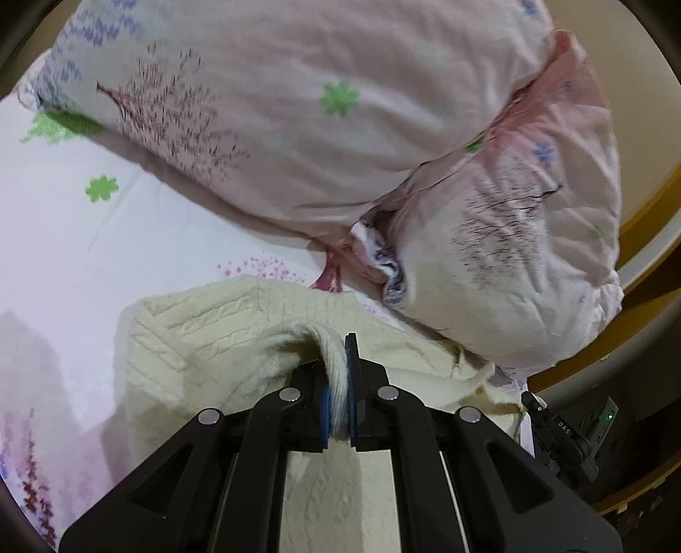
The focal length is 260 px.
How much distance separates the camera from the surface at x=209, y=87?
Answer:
11 centimeters
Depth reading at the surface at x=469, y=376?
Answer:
33 centimeters
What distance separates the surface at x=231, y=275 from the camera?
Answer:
17 centimeters
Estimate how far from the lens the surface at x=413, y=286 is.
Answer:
25 centimeters
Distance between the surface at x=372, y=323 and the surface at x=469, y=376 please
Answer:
21 centimeters
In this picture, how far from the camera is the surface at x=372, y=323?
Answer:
24 centimeters
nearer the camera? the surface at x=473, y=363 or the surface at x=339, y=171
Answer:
the surface at x=339, y=171
